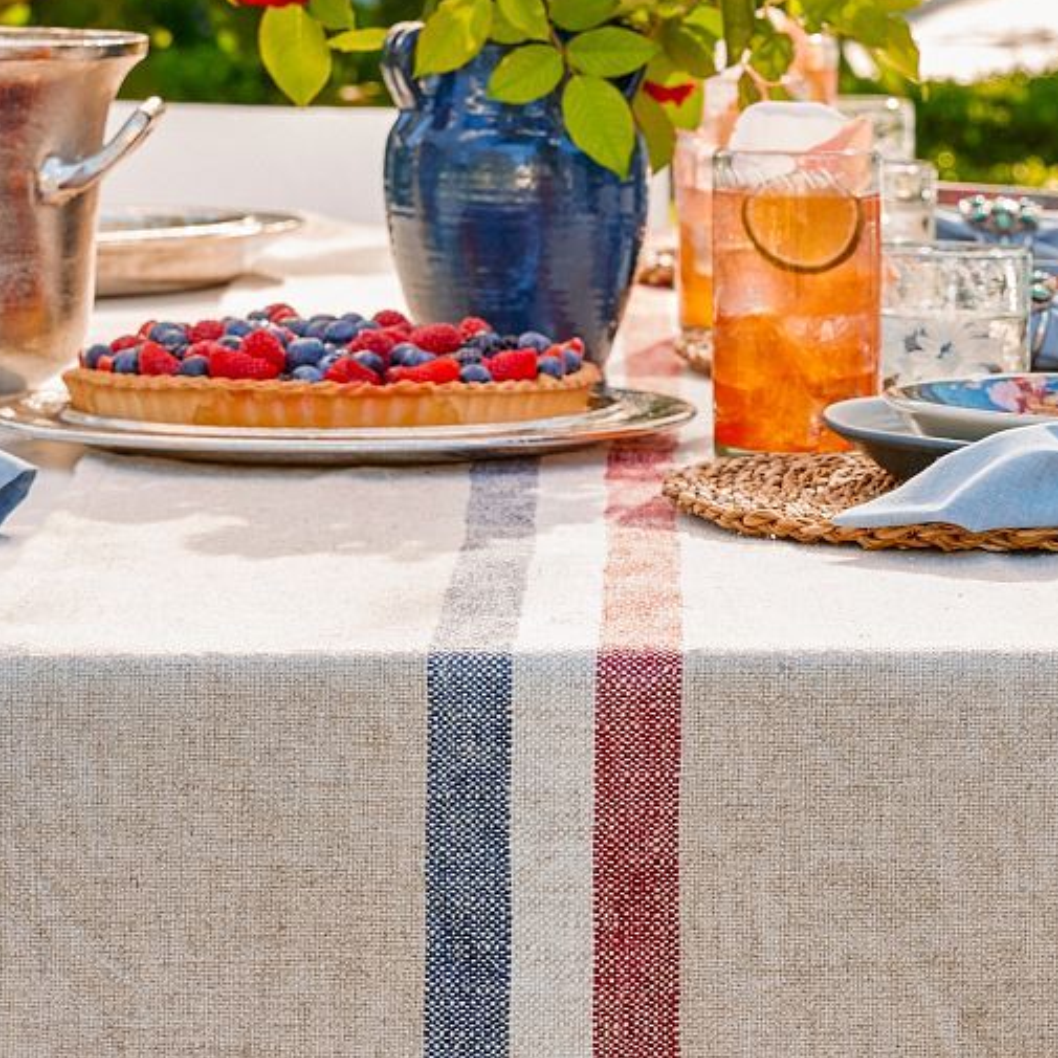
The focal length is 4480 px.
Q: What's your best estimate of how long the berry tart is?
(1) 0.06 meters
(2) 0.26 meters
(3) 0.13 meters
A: 2
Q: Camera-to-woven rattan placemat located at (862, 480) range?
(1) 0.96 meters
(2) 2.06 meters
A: 2
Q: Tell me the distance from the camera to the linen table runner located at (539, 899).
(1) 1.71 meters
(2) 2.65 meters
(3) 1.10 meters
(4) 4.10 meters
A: 1
